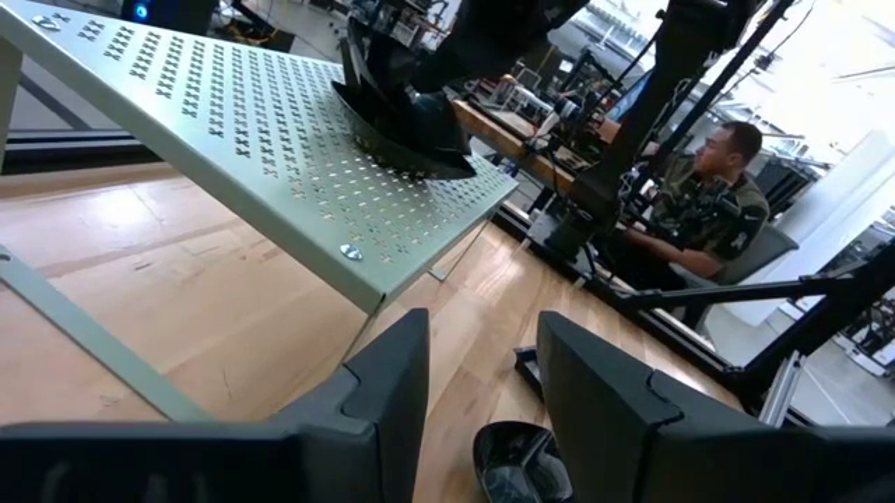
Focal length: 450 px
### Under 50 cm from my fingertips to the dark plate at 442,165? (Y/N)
Y.

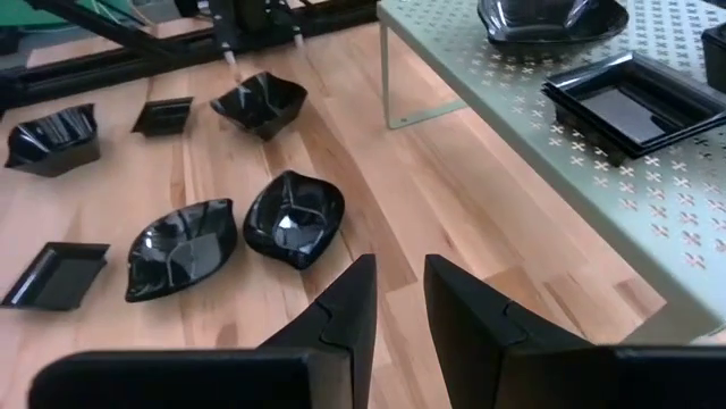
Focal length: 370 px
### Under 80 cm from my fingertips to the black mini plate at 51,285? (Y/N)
Y.

